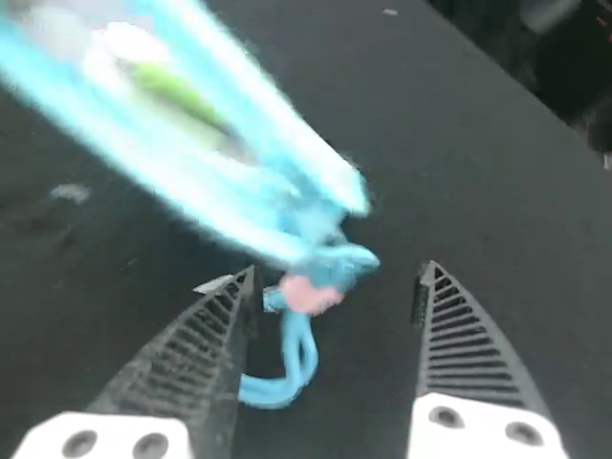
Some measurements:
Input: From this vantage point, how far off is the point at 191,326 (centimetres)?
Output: 10.7 centimetres
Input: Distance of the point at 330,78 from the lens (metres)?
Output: 0.336 metres
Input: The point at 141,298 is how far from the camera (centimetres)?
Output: 22.2 centimetres
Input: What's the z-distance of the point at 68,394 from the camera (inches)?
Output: 7.7 inches
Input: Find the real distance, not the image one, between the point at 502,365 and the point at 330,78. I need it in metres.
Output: 0.284 metres
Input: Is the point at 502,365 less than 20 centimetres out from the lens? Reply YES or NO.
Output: YES
